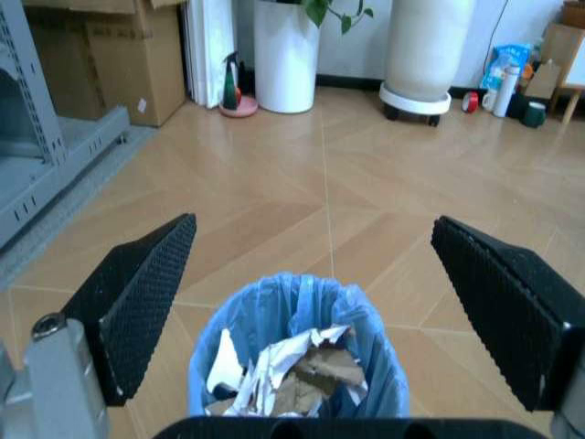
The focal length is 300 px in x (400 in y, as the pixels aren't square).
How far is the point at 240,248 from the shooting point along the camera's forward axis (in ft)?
2.721

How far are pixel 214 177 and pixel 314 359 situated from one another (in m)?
0.824

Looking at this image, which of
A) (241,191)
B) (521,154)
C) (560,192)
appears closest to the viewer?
(241,191)

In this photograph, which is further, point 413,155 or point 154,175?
point 413,155

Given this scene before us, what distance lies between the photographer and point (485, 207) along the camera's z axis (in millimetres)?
1058

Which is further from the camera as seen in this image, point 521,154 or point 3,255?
point 521,154

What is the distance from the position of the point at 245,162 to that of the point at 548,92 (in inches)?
69.89

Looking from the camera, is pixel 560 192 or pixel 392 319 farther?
pixel 560 192

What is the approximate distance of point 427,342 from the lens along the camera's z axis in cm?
65.3

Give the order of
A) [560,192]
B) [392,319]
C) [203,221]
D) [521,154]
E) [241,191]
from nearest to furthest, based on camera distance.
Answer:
[392,319] < [203,221] < [241,191] < [560,192] < [521,154]

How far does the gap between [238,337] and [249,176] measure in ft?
2.461

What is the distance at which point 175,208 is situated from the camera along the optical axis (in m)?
0.943

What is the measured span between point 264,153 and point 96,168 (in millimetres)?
630

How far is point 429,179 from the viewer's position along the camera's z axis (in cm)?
117.8

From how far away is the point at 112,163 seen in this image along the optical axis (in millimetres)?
1099

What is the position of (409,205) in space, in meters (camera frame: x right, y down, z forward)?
(0.424, -0.041, 1.041)

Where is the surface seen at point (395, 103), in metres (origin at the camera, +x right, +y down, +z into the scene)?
(0.558, -0.468, 1.562)

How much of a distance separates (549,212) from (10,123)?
1797 mm

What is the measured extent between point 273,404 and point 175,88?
1428mm

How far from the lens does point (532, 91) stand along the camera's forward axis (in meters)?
1.688

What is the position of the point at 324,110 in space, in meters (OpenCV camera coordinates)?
(0.194, -0.471, 1.667)

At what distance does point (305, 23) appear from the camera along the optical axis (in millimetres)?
1417

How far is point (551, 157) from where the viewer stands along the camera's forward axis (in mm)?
1397
